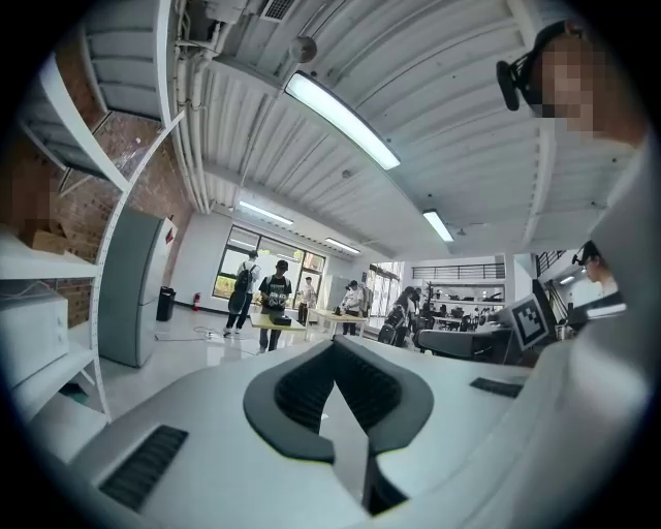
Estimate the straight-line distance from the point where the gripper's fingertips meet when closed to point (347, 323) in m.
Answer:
4.245

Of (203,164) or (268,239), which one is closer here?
(203,164)

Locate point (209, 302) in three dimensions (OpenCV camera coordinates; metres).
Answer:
(-3.275, 1.138, 3.511)

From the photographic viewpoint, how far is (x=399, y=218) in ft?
9.612

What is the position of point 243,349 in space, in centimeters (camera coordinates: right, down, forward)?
(-138.0, 142.5, 208.1)

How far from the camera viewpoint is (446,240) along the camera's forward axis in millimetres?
2542

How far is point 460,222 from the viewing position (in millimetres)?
2413

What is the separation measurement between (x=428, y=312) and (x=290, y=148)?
3588 mm

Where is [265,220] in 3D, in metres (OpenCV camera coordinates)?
(-1.935, -1.202, 4.414)

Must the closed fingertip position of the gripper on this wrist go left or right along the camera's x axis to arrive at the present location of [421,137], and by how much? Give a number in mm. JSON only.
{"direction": "right", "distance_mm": 953}

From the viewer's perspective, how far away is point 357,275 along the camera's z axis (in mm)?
5620

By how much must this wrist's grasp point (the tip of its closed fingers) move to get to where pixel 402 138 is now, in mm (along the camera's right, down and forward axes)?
(763, -1353, 1211)

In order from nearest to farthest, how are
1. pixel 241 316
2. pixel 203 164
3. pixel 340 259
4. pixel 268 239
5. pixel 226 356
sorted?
pixel 226 356 < pixel 203 164 < pixel 241 316 < pixel 268 239 < pixel 340 259

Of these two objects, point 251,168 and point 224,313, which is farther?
point 224,313

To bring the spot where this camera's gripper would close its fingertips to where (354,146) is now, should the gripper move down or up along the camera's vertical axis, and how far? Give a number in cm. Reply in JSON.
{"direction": "up", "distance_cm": 118.8}

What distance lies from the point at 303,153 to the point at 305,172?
363mm

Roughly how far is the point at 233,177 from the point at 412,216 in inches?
133.02

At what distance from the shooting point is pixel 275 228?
15.236 ft

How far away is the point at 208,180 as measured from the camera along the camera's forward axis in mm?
2561

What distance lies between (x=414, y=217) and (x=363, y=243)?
1657 mm

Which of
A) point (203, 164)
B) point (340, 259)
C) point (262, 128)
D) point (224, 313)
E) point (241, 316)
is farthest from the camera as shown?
point (340, 259)

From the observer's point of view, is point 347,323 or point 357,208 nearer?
point 357,208

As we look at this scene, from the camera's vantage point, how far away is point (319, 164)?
1.992 m

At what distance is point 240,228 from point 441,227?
16.527 ft

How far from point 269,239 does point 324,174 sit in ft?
11.070

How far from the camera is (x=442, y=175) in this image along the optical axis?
5.267 feet

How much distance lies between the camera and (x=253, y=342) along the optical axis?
248.5cm
